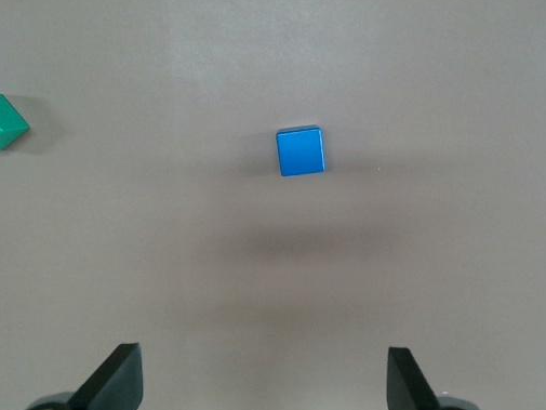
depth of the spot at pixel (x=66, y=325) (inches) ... 23
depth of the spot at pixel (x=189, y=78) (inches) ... 19
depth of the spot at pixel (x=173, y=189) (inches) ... 21
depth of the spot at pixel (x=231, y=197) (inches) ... 21
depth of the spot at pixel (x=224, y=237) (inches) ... 22
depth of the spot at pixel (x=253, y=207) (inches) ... 21
